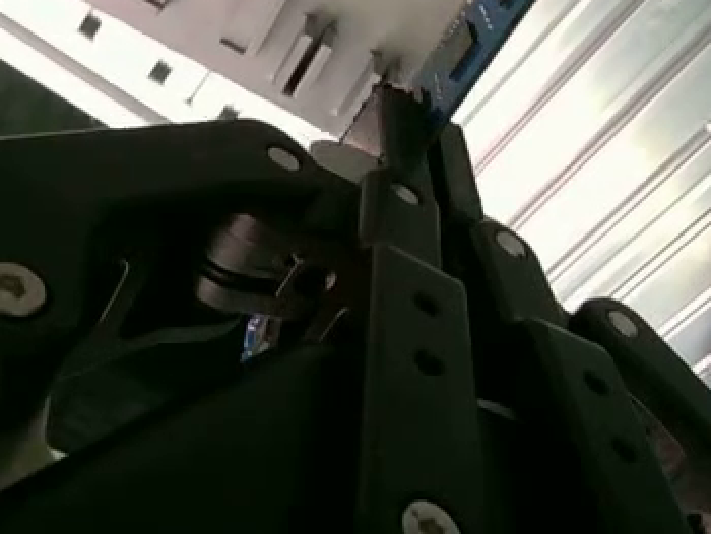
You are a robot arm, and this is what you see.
The point at [386, 388] is at a depth of 3.2 inches.
As far as I can tell, the point at [441, 128] is 6.1 inches from the camera.
Seen from the camera, the point at [364, 413] lies at a depth of 3.1 inches.
Of the point at [348, 234] and the point at [202, 522], the one in front from the camera's view is the point at [202, 522].
The 3D distance between the point at [441, 128] and the point at [348, 234] comes to 1.8 inches.
The depth at the point at [405, 299] is 3.8 inches.
Looking through the camera, the point at [291, 366] is about 3.5 inches away.
